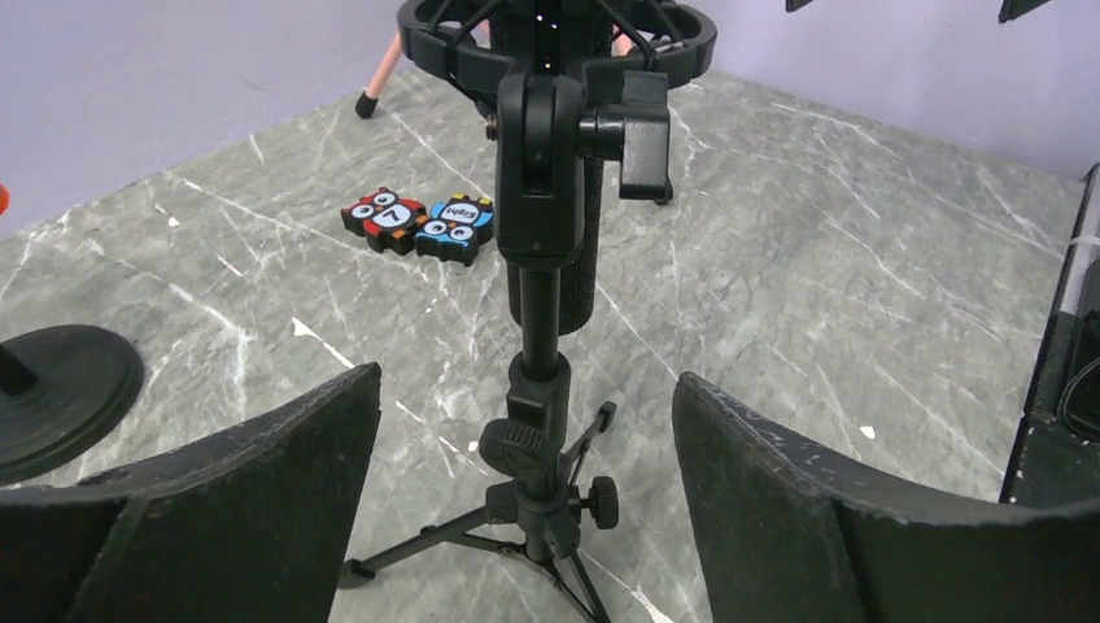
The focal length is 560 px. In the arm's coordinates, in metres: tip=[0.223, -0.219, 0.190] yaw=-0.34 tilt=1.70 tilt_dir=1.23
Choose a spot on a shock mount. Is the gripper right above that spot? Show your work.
Shock mount: pixel (571, 103)
Where the gripper would land: (527, 435)
Offset right in the image: about 0.010 m
Offset up in the image: about 0.015 m
Image right, in the arm's axes = (cos(yaw), sin(yaw)) = (cos(-0.34), sin(-0.34)) = (0.943, -0.333)
Image up, in the arm's axes = (-sin(yaw), cos(yaw)) = (0.333, 0.943)
Move = offset right * image right + offset up * image up = 0.010 * (0.943, -0.333) + 0.015 * (0.333, 0.943) = (0.014, 0.011) m
Target = tip + move = (0.223, -0.219) + (0.014, 0.011) = (0.237, -0.208) m
Length of the move = sqrt(0.014^2 + 0.011^2) = 0.018 m
Lined up (within 0.02 m)? 0.018 < 0.02, so yes
